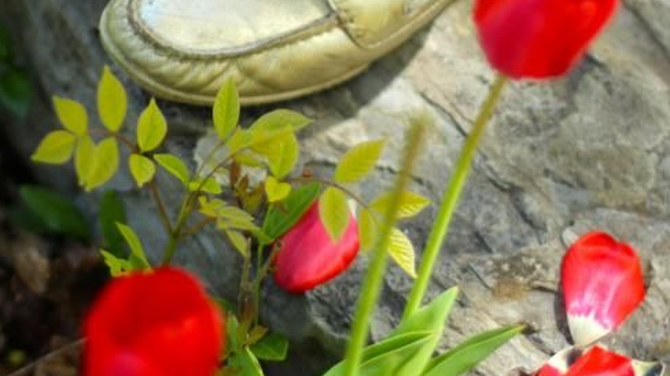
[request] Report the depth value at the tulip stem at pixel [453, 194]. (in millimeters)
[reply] The camera is 711 mm from the tulip stem at pixel [453, 194].
